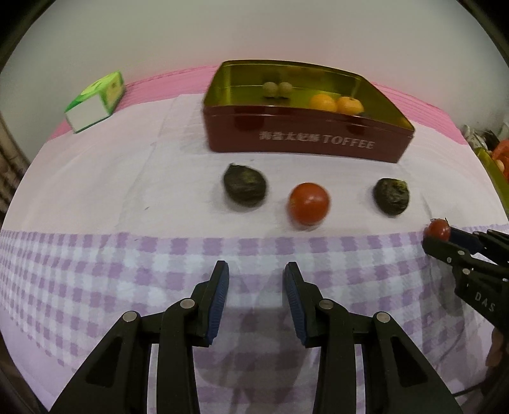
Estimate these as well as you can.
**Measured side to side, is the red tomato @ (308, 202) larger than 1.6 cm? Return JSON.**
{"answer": true}

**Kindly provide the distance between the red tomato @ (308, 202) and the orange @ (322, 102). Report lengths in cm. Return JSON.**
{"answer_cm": 15.0}

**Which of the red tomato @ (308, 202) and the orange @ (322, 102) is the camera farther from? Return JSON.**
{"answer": "orange"}

